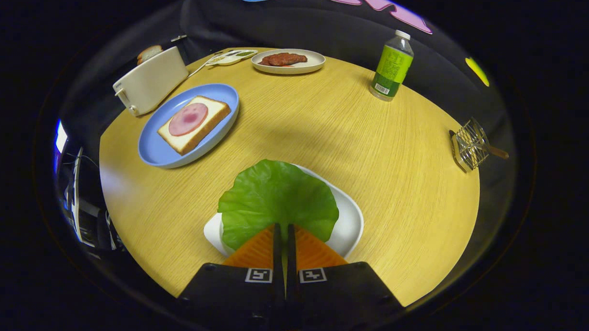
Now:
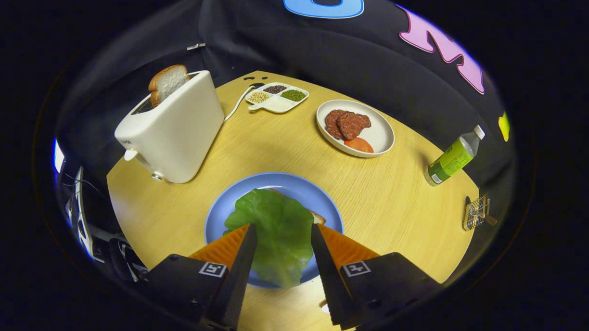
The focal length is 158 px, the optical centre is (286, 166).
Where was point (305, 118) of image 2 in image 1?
[249, 63]
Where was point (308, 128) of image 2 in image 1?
[247, 68]
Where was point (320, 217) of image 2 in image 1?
[223, 104]
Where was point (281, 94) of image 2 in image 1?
[235, 55]
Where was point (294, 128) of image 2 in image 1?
[235, 70]
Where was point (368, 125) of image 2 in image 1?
[303, 60]
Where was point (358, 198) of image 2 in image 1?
[273, 99]
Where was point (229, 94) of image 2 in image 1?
[199, 64]
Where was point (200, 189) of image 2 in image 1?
hidden
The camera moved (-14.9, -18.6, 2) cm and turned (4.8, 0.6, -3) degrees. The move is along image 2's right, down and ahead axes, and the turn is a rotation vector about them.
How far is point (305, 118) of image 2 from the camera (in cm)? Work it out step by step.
Same point in image 1: (249, 63)
Lens distortion: too large to triangulate
Depth ≈ 37.6 cm
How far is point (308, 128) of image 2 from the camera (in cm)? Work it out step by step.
Same point in image 1: (247, 68)
Lens distortion: too large to triangulate
Depth ≈ 35.5 cm
